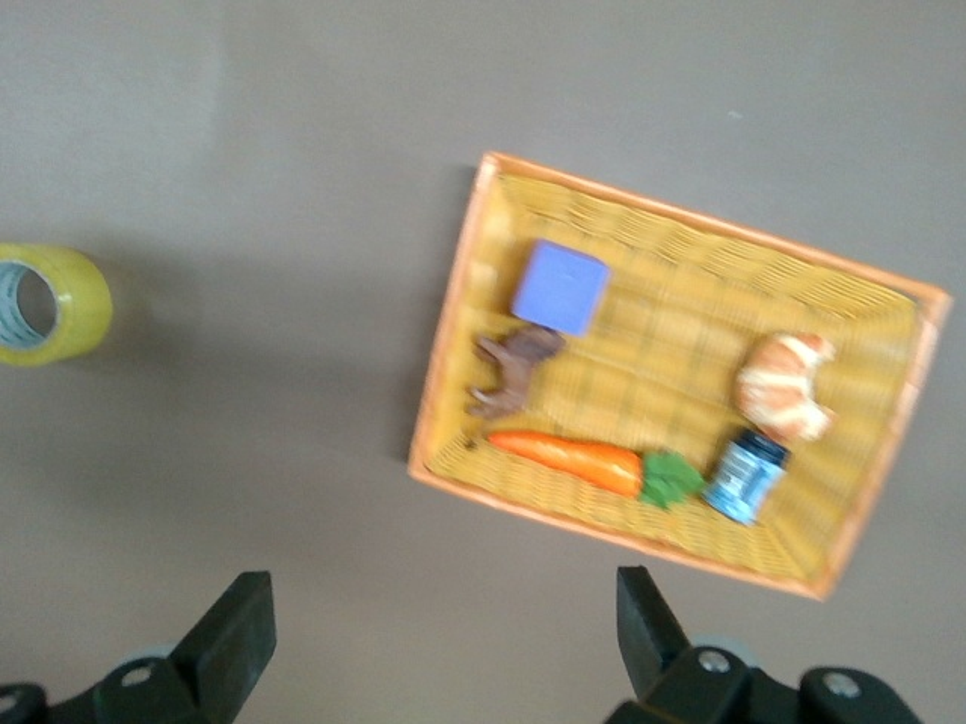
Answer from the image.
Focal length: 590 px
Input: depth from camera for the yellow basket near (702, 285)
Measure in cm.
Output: 52.6 cm
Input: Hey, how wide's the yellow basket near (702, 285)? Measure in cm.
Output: 39.9 cm
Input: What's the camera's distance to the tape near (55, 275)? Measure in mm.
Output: 497 mm
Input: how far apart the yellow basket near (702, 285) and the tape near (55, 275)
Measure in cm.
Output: 56.6 cm
